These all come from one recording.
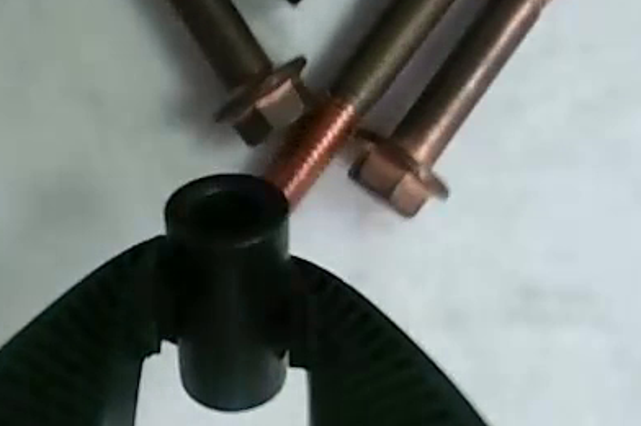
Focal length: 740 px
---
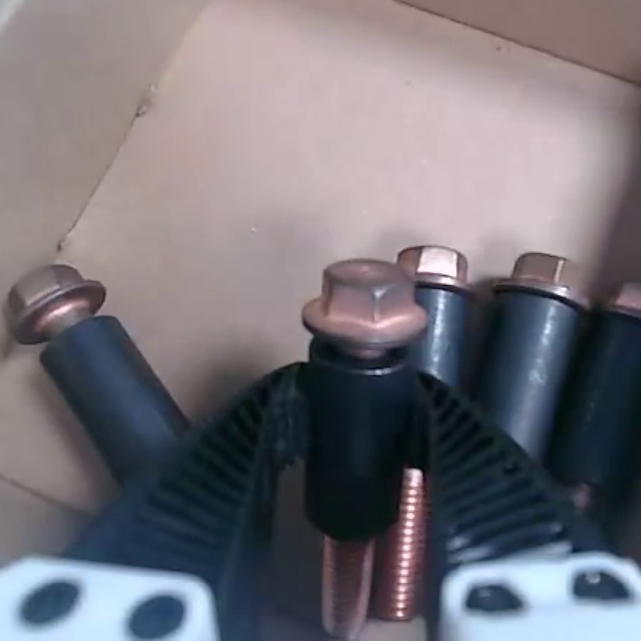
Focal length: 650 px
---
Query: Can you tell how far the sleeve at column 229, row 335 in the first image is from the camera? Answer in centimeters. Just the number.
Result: 11.9
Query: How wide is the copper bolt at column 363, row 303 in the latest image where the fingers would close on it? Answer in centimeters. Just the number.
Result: 2.0
